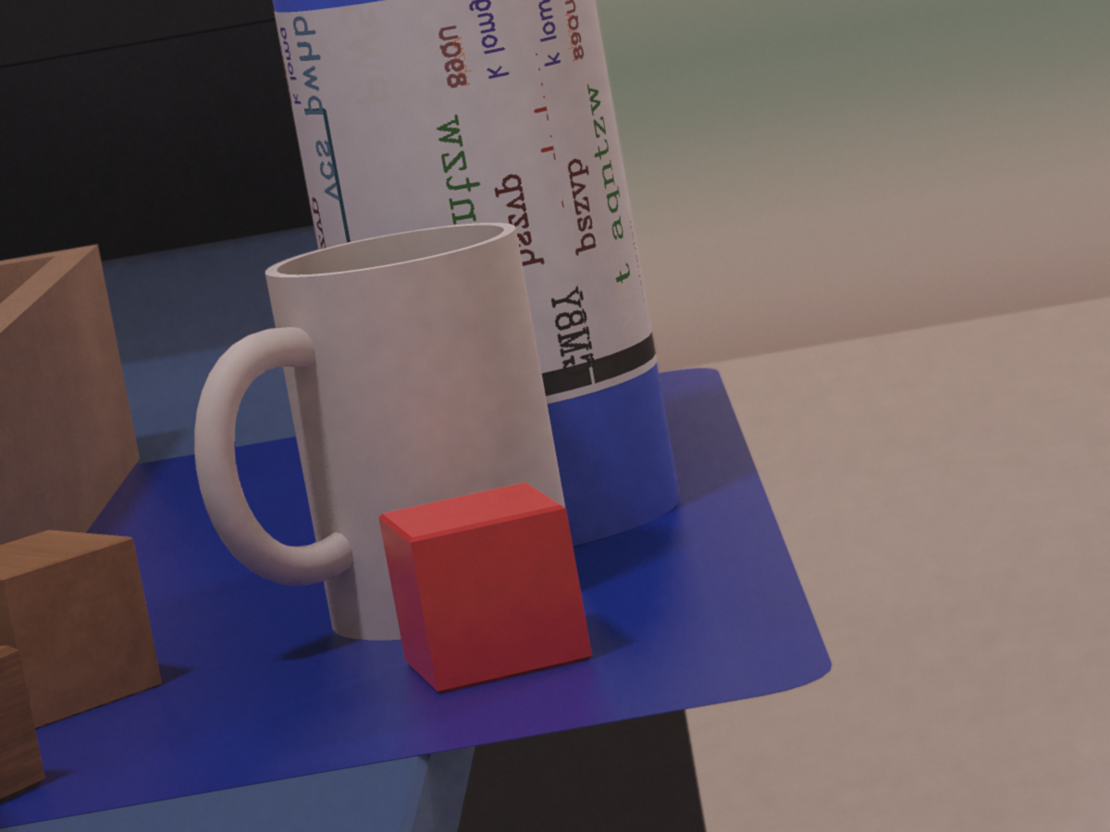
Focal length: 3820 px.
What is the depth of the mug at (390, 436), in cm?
101.1
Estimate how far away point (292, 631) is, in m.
0.998
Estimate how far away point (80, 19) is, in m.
1.412
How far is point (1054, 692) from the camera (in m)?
3.450
